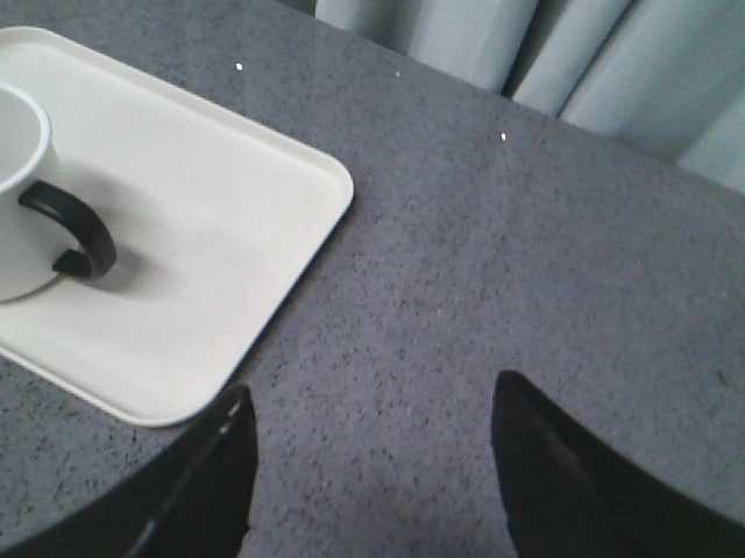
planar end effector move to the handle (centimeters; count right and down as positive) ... [-15.6, -0.5]
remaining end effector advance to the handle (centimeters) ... 16.6
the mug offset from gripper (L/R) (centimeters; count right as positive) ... -17.8
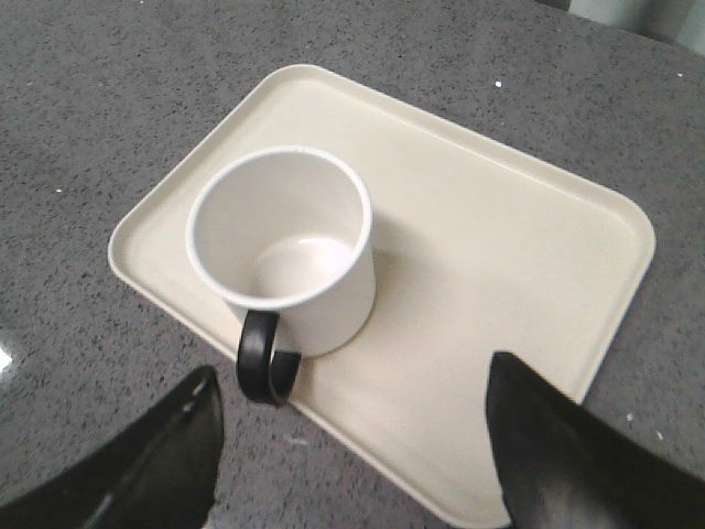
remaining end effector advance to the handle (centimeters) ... 12.0
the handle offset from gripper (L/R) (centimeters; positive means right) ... -4.3
